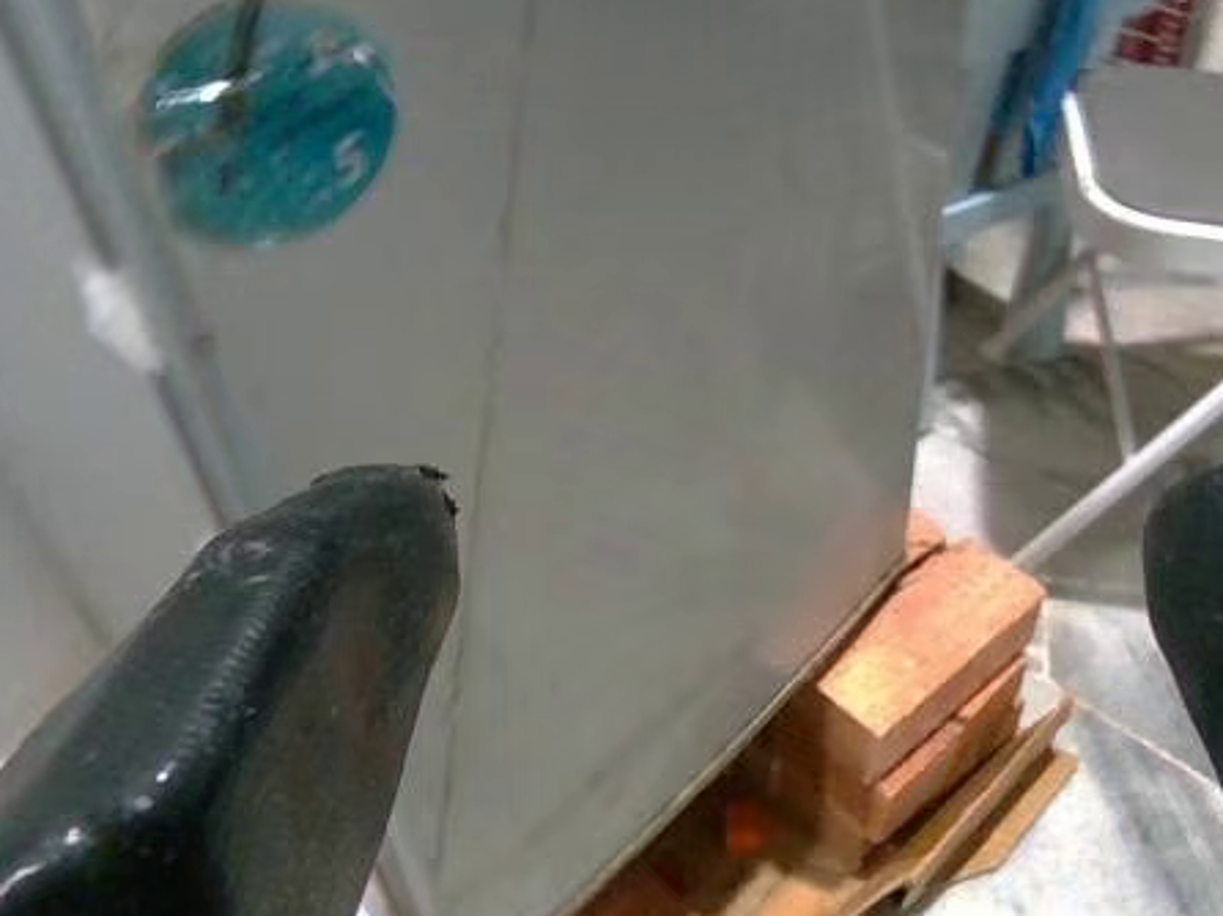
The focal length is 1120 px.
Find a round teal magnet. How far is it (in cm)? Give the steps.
Location: (267, 160)
Edges: (154, 159), (389, 74)
Size in pixels = sqrt((389 - 154)^2 + (159 - 74)^2) = 250 px
Physical size: about 7.1 cm
Distance from the camera = focal length * physical size / size in pixels = 1120 * 7.1 / 250 = 31.8 cm
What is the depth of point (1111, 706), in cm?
104.2
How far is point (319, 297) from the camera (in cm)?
34.6
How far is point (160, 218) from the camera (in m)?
0.300
